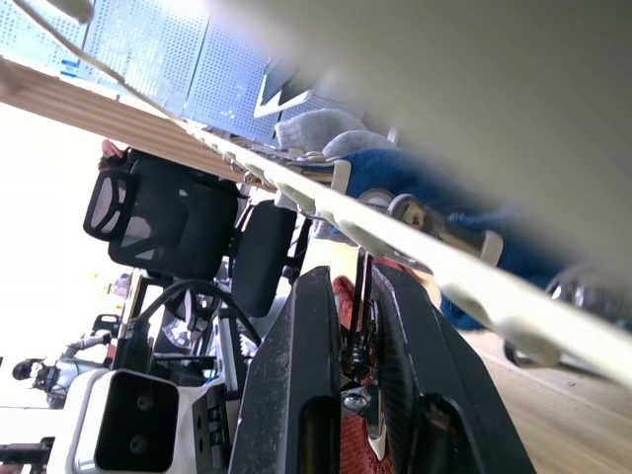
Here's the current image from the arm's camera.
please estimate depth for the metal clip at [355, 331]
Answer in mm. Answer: 91
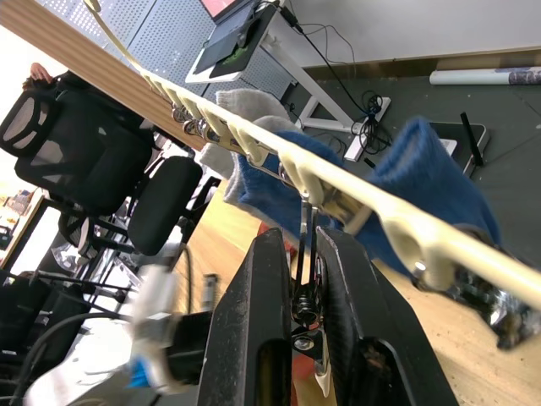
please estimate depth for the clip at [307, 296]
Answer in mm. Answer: 87
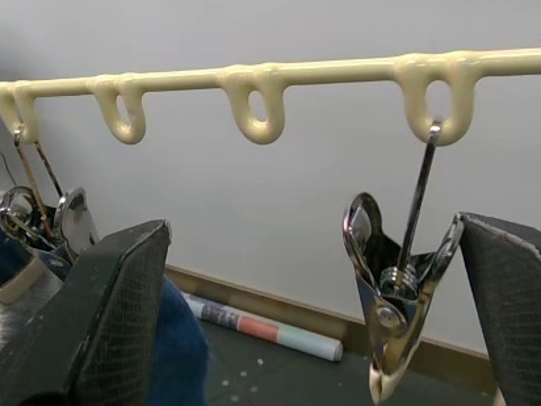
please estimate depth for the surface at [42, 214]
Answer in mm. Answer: 170
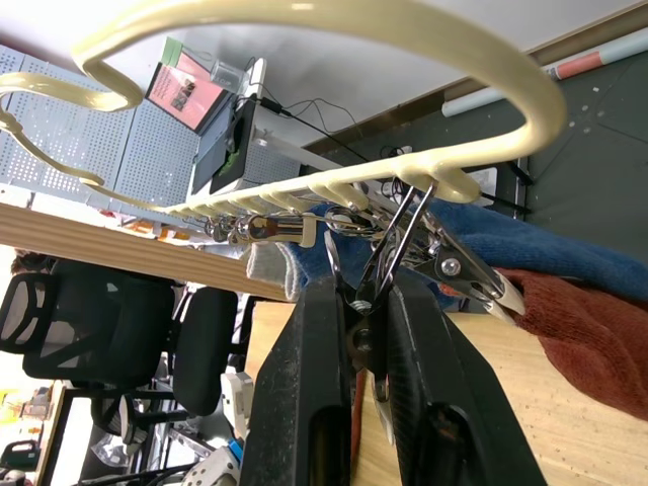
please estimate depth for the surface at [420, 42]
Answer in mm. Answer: 62
